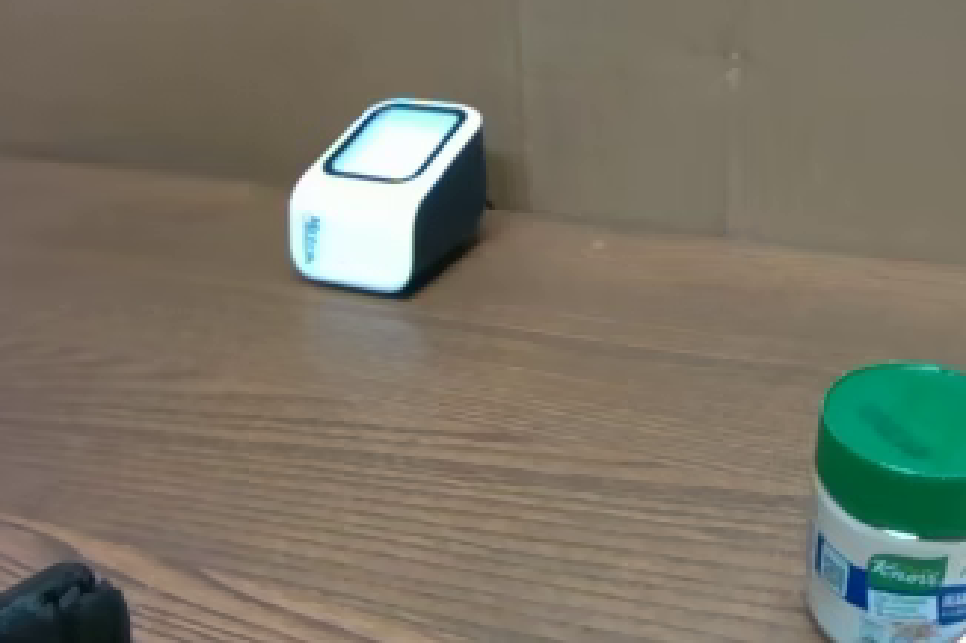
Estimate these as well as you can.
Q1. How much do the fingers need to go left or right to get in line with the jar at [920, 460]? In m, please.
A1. 0.089 m to the right.

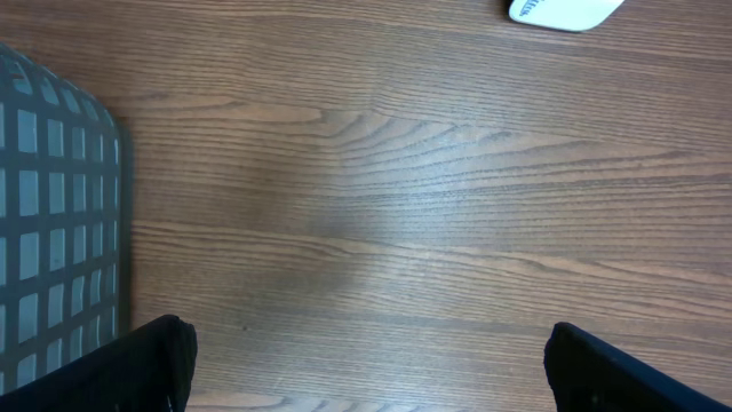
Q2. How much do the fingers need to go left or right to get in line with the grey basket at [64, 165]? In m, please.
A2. 0.196 m to the left.

